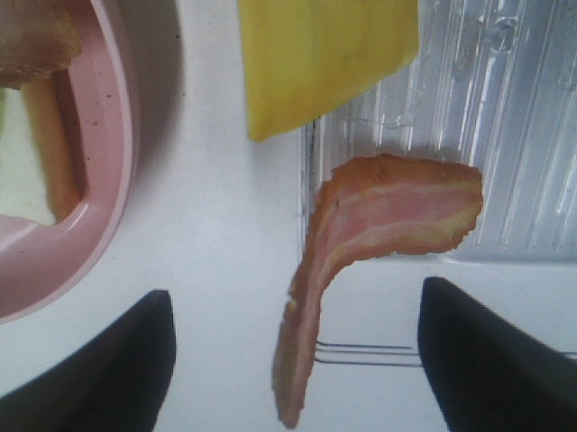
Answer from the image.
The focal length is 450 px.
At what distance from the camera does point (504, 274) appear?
8.0 in
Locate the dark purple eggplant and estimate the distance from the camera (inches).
not in frame
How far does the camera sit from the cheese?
4.3 in
